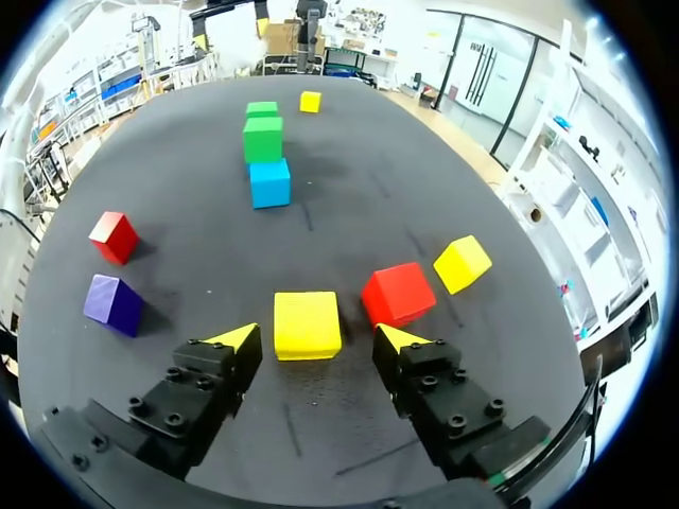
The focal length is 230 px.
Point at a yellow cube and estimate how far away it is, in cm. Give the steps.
Location: (307, 325)
Edges: (274, 326), (340, 326)
Size in the image = 340 - 274 = 66 px
Physical size ~ 3.1 cm
Depth = focal length * physical size / size in the image = 230 * 3.1 / 66 = 10.8 cm
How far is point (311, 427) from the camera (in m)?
0.092
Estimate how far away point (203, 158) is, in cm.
21.8
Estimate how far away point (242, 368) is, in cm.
7.5
